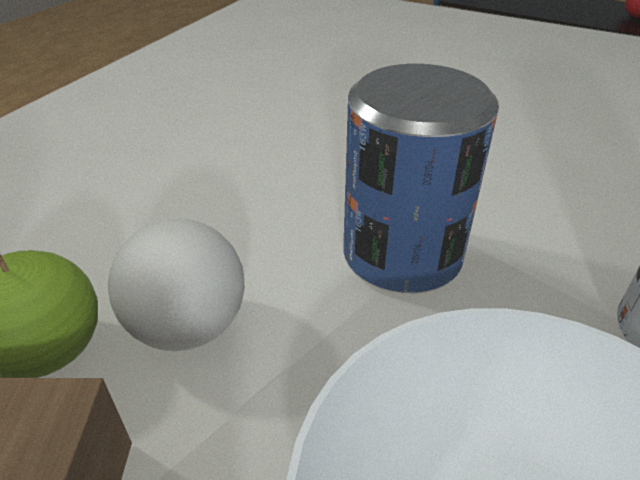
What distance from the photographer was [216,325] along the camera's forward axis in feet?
0.84

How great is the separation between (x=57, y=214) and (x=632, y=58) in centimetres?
57.9

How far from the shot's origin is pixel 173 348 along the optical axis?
0.26 metres

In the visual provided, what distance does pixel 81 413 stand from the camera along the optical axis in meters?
0.20

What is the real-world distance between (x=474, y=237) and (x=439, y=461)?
0.533 ft

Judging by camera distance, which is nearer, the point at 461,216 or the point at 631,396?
the point at 631,396

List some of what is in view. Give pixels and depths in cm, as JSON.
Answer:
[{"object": "ball", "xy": [176, 284], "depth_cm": 24.2}]

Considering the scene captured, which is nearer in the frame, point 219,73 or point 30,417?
point 30,417

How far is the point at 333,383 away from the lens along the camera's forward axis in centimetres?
21.9

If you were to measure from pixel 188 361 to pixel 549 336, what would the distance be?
0.18 metres

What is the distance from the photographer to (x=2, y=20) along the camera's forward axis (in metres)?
2.46

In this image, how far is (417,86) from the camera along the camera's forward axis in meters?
0.27

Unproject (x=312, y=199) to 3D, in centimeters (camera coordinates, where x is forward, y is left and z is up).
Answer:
(38.5, 0.5, 2.9)

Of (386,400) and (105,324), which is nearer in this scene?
(386,400)

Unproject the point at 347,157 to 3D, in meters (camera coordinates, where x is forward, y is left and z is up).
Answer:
(0.285, -0.015, 0.044)

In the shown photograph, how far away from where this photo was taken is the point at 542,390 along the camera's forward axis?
0.24m

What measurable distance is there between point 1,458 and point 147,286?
3.32 inches

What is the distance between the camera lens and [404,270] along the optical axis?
0.29 metres
